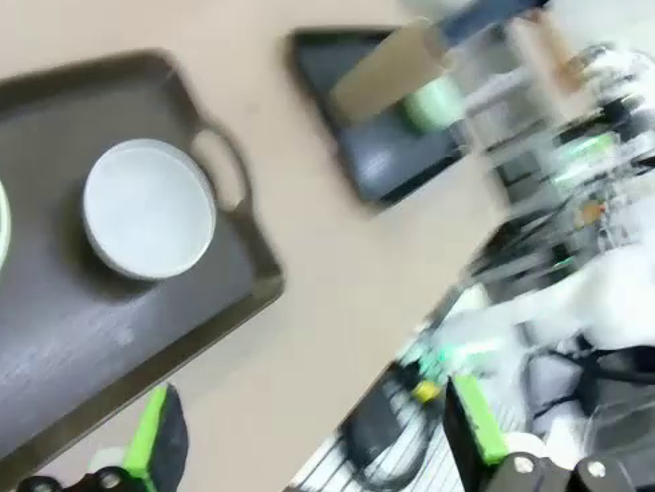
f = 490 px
Find the distance between the spot at (24, 394) and the camera. Roughly is fine. Write numbers in words. three hundred millimetres
Quick one: depth of the spot at (423, 51)? Roughly is fine. Write numbers in words. five hundred seventy millimetres
closest to cam between the spot at (54, 50) and the spot at (55, 421)? the spot at (55, 421)
farther from camera: the spot at (291, 144) or the spot at (433, 262)? the spot at (433, 262)
